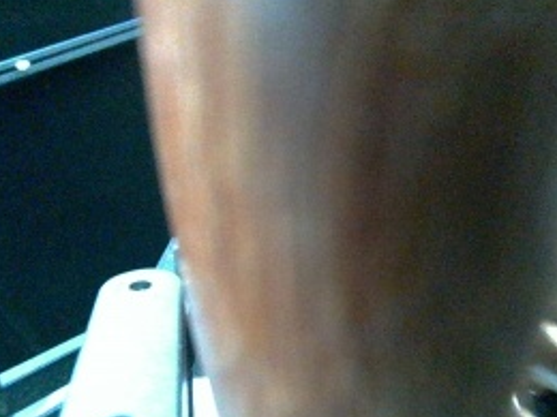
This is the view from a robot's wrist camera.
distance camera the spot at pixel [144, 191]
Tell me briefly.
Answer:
The depth is 123.4 centimetres.
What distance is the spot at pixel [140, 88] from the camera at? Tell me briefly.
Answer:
Its depth is about 116.9 centimetres.
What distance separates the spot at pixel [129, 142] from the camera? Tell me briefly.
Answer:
Approximately 118.5 centimetres.
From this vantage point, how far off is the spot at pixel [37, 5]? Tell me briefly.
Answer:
It's about 99.7 centimetres away.
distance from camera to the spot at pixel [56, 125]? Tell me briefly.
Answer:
The camera is 108.3 centimetres from the spot at pixel [56, 125].
